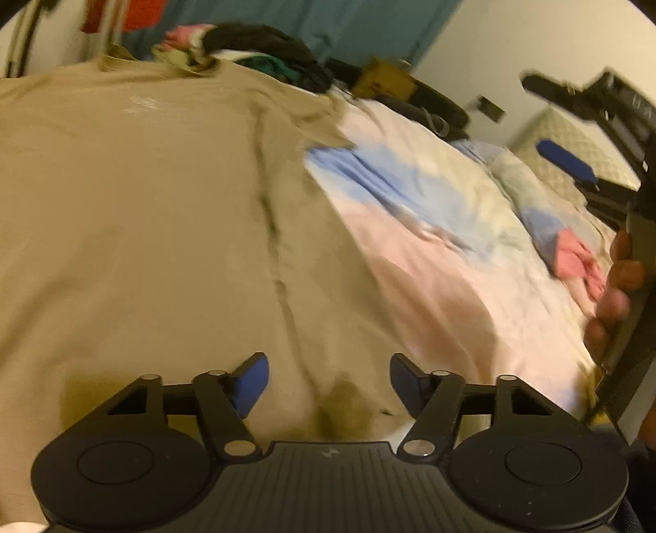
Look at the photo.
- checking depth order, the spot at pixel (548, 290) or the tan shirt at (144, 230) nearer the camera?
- The tan shirt at (144, 230) is closest.
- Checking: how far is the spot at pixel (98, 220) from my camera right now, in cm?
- Approximately 18.1 cm.
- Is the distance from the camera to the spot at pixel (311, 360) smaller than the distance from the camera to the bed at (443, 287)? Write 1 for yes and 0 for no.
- 1
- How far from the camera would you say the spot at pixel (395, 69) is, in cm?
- Approximately 138.2 cm.
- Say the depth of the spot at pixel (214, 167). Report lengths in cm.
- Approximately 27.3 cm.
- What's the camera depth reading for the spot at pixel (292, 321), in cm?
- Around 21.2 cm.
